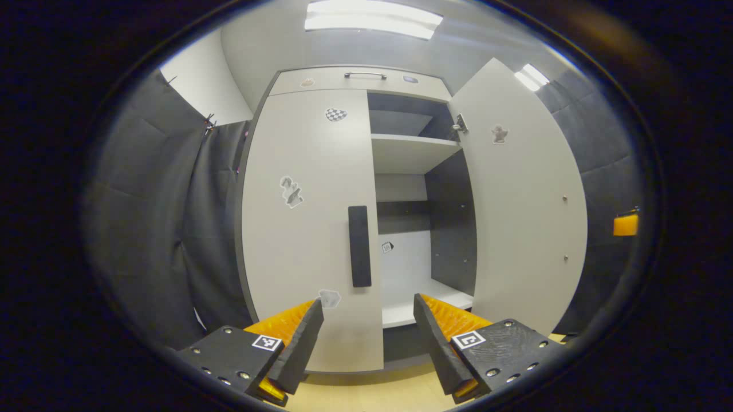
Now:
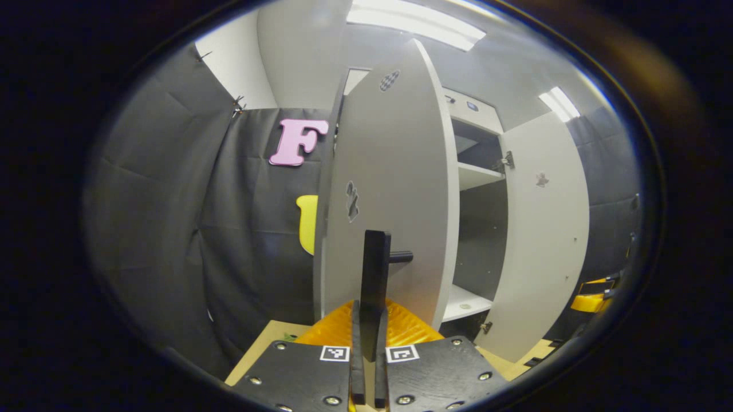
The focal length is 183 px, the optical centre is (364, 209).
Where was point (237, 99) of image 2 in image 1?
[208, 117]
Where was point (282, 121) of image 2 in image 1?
[246, 133]
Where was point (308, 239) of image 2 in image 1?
hidden
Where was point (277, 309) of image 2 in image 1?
hidden
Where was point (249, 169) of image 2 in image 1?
[220, 182]
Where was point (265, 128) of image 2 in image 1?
[233, 141]
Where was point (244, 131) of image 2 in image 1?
[215, 146]
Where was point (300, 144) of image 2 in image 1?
hidden
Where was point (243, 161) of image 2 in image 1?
[219, 175]
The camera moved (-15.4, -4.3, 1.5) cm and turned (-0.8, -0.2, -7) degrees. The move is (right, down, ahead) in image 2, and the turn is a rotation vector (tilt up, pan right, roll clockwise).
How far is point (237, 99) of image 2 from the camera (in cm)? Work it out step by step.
In image 1: (208, 117)
Lens distortion: too large to triangulate
Estimated depth ≈ 70.6 cm
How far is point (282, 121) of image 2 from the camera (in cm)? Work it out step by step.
In image 1: (246, 133)
Lens distortion: too large to triangulate
Estimated depth ≈ 78.7 cm
